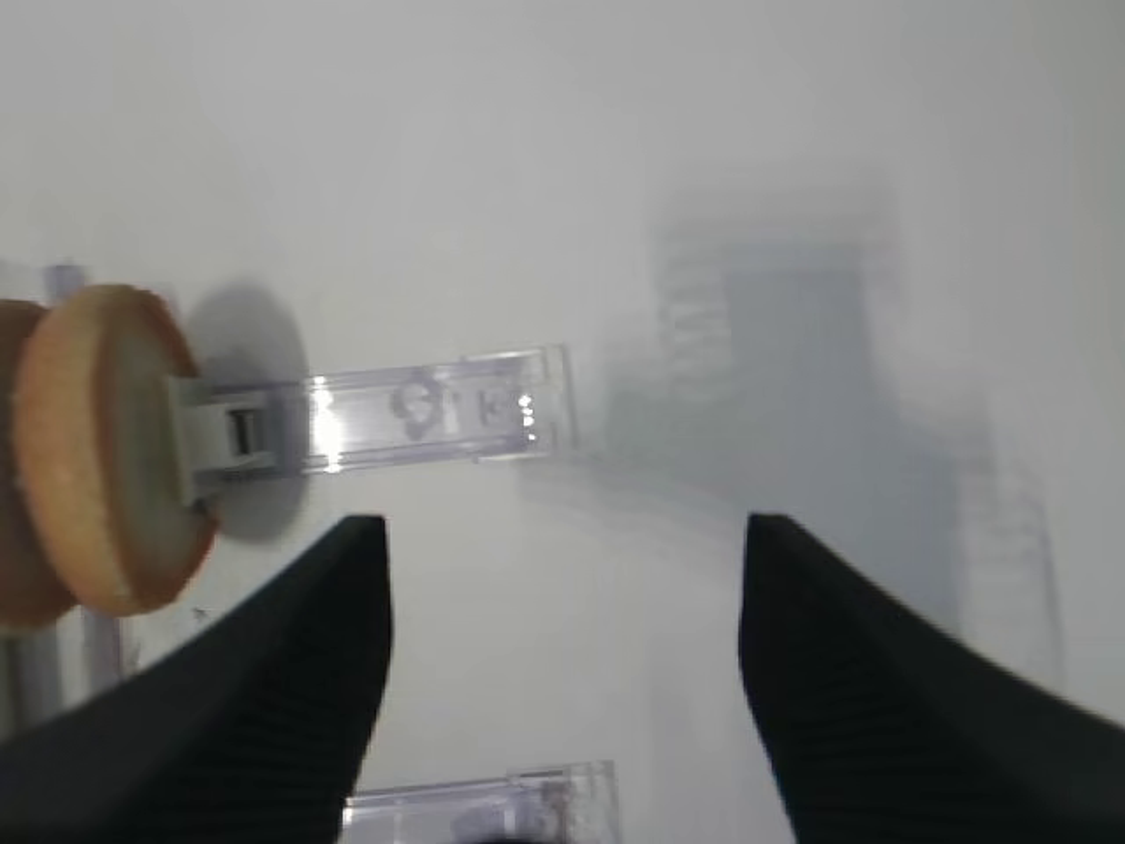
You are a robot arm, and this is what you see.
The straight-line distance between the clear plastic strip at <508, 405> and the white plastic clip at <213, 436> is 4 inches.
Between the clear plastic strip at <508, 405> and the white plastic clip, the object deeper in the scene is the clear plastic strip.
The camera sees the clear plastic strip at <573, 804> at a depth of 12 inches.
